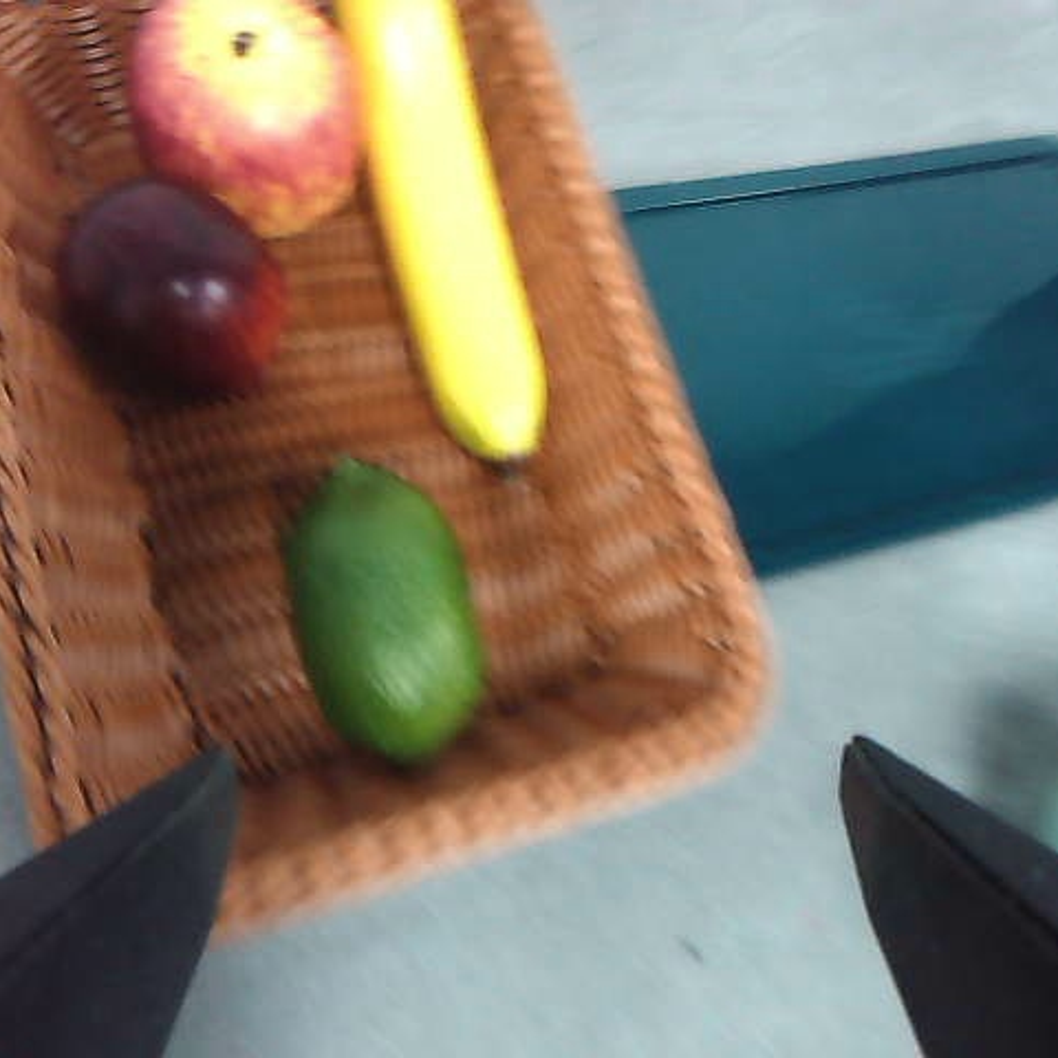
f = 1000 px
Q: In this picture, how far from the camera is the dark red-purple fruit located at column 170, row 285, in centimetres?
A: approx. 27.1 centimetres
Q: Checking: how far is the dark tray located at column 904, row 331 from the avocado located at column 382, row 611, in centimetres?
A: approx. 25.9 centimetres
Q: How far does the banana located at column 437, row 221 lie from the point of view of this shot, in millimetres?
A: approx. 315 millimetres
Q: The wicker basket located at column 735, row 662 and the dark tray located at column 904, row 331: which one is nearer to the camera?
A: the wicker basket
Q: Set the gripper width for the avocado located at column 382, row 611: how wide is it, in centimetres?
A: approx. 5.0 centimetres
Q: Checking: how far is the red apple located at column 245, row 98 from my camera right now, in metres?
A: approx. 0.285 metres
